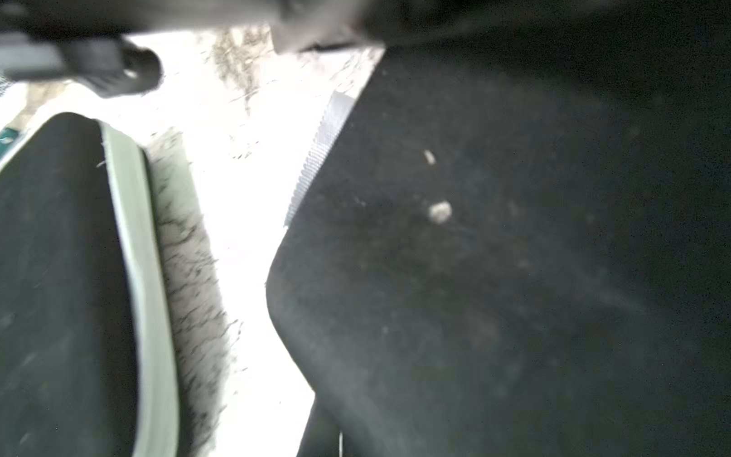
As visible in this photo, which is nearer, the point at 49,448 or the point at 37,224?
the point at 49,448

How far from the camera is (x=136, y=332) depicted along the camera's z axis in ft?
0.343

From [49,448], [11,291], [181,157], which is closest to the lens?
[49,448]

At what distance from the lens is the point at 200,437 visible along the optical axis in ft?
0.380

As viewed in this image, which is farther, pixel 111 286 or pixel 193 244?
pixel 193 244

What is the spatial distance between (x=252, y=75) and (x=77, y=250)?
11.6 cm

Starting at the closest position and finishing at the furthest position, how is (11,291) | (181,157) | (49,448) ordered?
(49,448)
(11,291)
(181,157)

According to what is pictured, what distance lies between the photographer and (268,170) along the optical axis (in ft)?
0.464

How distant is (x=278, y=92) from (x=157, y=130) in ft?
0.307

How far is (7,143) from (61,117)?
228mm

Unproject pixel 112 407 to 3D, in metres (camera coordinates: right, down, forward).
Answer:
(-0.078, 0.051, 0.091)

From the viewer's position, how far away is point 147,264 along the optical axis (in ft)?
0.397

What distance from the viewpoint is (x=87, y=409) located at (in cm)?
8.9

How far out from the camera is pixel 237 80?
0.170m

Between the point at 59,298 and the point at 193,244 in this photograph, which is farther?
the point at 193,244

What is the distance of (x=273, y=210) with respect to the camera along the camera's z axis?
0.134m

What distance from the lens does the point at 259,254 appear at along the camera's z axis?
0.426 feet

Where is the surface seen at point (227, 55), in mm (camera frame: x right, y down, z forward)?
(-88, -103, 181)

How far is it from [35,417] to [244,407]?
0.208ft

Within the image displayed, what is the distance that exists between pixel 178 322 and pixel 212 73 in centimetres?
14.0

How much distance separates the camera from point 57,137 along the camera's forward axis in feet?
0.442

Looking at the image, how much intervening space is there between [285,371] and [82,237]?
9.3 cm

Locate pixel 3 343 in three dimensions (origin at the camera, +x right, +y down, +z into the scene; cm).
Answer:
(-13.6, 4.0, 10.6)
